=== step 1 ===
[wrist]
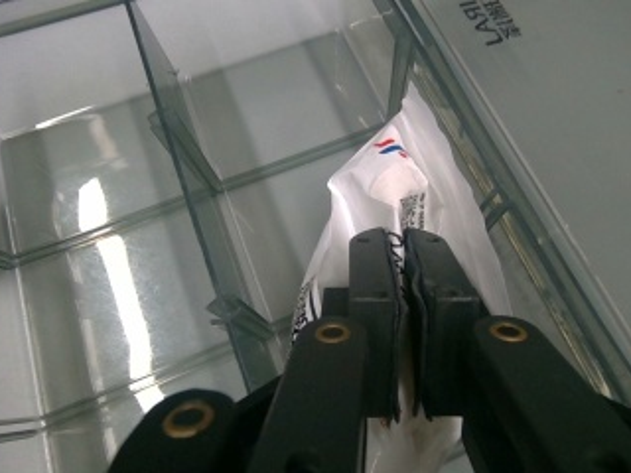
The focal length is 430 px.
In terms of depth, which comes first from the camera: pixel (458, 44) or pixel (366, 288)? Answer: pixel (366, 288)
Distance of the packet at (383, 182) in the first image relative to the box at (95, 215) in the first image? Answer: 9.6 cm
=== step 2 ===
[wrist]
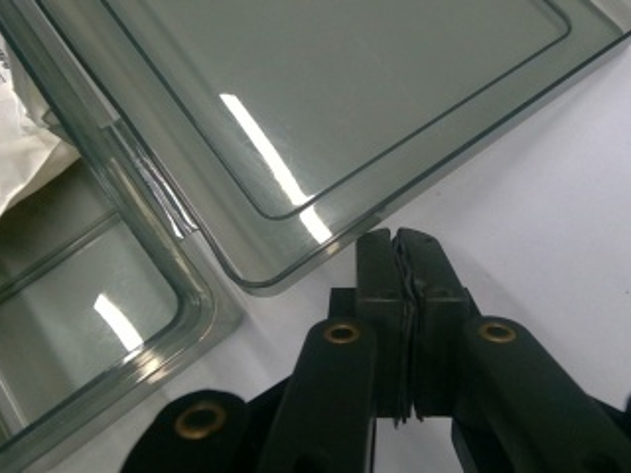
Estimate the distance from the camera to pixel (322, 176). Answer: 12.3 cm
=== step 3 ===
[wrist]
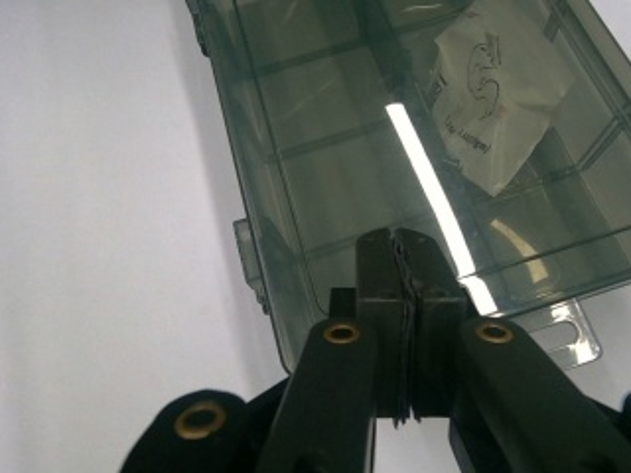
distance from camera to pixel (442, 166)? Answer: 17.8 cm
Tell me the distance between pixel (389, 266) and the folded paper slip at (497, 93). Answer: 11.2 cm
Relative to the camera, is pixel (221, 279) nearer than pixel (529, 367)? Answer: no
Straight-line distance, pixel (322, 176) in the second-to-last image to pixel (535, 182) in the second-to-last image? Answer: 6.0 cm
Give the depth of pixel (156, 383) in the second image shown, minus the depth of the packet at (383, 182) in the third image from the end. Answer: 2.3 cm
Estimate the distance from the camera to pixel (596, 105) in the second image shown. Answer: 11.8 cm
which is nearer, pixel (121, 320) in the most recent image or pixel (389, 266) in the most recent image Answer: pixel (389, 266) in the most recent image
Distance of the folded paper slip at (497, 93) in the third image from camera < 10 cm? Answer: no
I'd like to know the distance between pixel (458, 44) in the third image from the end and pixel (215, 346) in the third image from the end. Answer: 13.2 cm
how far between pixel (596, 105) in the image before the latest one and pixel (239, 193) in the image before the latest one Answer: 10.7 cm
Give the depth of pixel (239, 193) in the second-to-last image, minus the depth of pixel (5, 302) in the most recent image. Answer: -6.2 cm
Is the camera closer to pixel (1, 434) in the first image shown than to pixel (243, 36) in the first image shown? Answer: yes
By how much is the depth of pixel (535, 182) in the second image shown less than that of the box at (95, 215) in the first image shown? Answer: 2.5 cm
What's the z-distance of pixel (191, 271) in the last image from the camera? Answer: 18.2 cm
